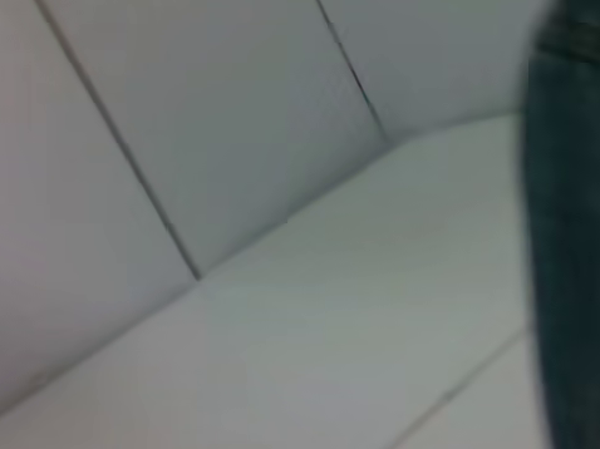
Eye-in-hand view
Operator: Give the 3D distance separating the surface at column 165, row 285 and the surface at column 448, row 132.
A. 94.4 cm
B. 204.4 cm
C. 43.6 cm
Robot: C
Operator: Find the distance between the surface at column 165, row 285 and the camera.
A. 199.4 cm
B. 92.4 cm
C. 430.7 cm
D. 930.1 cm
Robot: B
Operator: Please tell me the depth of the surface at column 428, row 77 as seen from the camera.
A. 25.2 cm
B. 50.8 cm
C. 102.5 cm
Robot: C
Operator: Tell me how far into the scene the surface at column 448, row 132 sits, measured from the camera.
A. 105.0 cm
B. 173.1 cm
Robot: A
Operator: Guess how far the surface at column 212, row 363 is from the lens.
A. 118.4 cm
B. 68.7 cm
C. 204.2 cm
Robot: B
Operator: Please compute the straight-line distance between the surface at column 212, row 363 and the surface at column 428, row 77.
A. 53.0 cm
B. 37.0 cm
Robot: A
